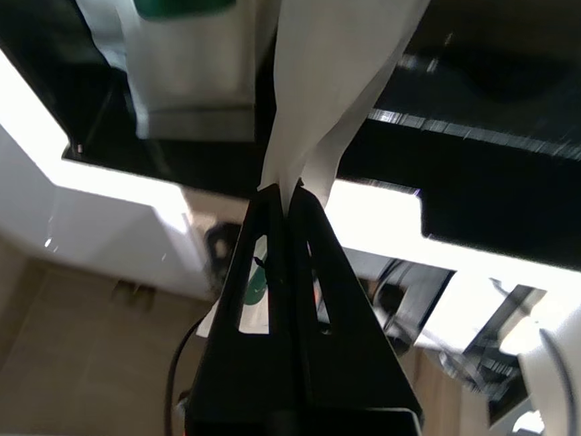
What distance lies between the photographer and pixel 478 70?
0.454ft

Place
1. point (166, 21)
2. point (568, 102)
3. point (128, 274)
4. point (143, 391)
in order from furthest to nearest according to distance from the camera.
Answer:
point (143, 391)
point (128, 274)
point (568, 102)
point (166, 21)

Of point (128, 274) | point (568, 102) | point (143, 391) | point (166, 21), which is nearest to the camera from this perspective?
point (166, 21)

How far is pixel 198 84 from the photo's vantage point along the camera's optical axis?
5.28 inches

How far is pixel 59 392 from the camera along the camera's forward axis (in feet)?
5.037

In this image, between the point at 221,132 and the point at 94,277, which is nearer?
the point at 221,132

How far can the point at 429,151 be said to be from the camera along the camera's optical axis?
157 millimetres

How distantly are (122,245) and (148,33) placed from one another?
109.4 centimetres

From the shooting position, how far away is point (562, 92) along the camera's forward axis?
5.46 inches

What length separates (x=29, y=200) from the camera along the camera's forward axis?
3.437ft

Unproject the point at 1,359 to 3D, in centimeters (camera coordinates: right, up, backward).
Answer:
(-110.2, -54.1, -153.9)

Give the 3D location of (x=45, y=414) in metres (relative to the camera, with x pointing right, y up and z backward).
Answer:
(-0.905, -0.725, -1.502)

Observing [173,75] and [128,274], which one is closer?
[173,75]

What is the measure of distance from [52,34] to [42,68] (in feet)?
0.035

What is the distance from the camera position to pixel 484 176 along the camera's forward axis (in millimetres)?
154

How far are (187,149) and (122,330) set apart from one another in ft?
5.479

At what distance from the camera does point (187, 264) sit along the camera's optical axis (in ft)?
3.725

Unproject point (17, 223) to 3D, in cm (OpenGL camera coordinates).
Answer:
(-80.5, -1.6, -119.9)

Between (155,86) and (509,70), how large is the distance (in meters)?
0.108

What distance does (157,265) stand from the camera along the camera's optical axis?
1196mm

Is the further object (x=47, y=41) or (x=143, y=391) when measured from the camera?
(x=143, y=391)

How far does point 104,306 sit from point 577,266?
1764 mm
